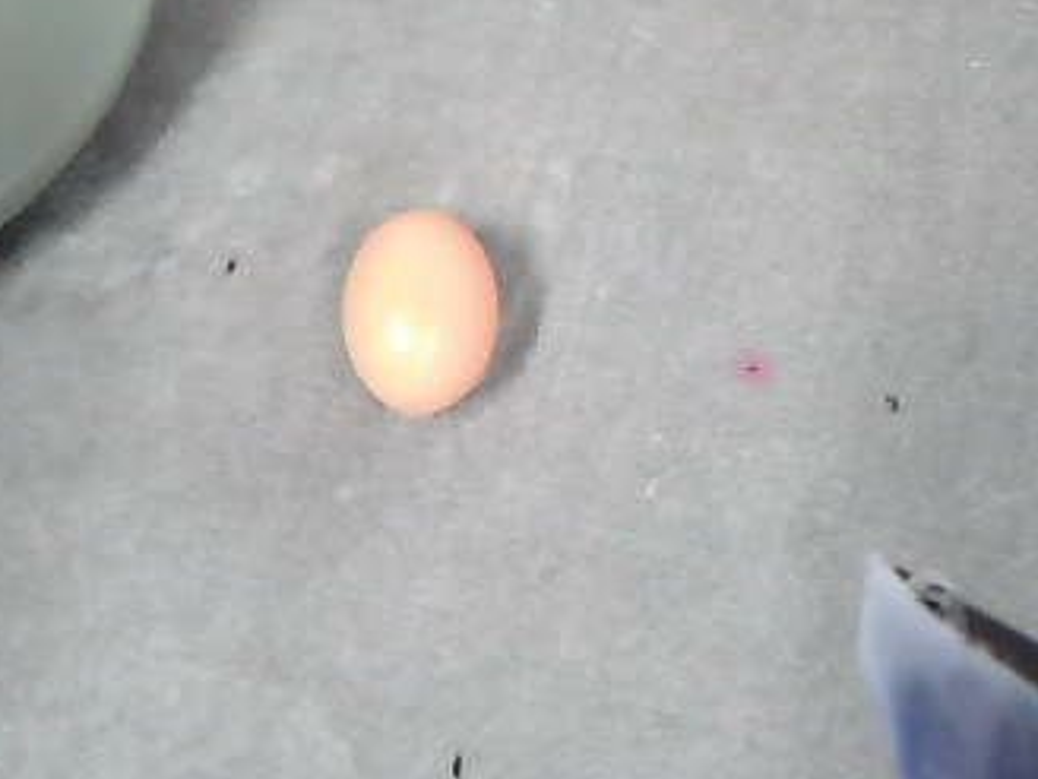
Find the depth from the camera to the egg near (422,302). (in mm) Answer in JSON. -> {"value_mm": 374}
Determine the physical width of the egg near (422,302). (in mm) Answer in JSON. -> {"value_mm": 42}
